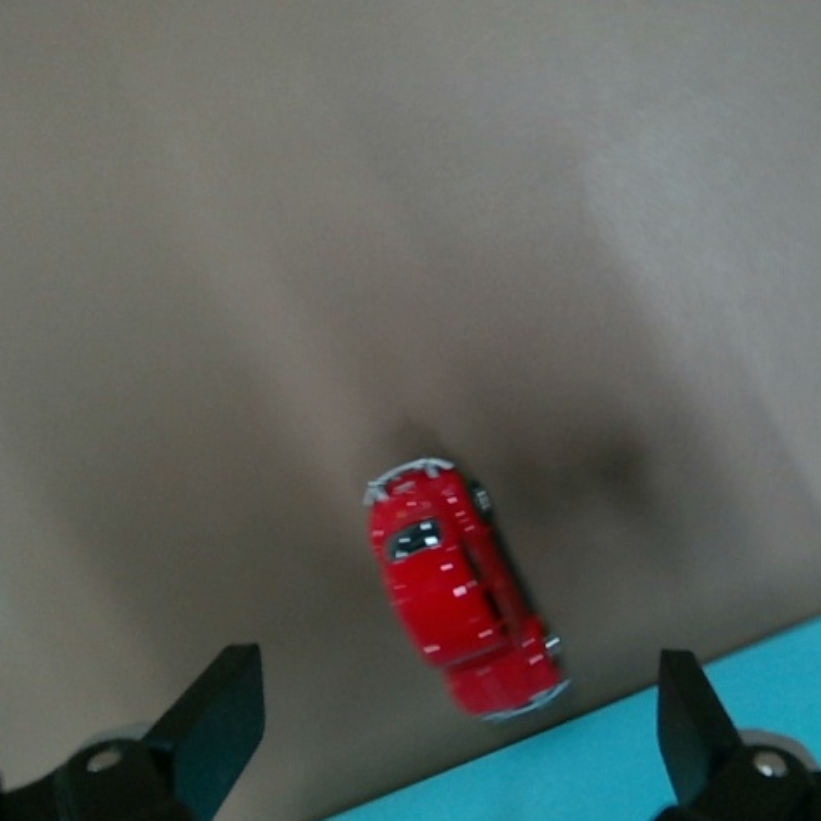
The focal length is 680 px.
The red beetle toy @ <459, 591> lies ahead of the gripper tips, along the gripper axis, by 3.1 inches.
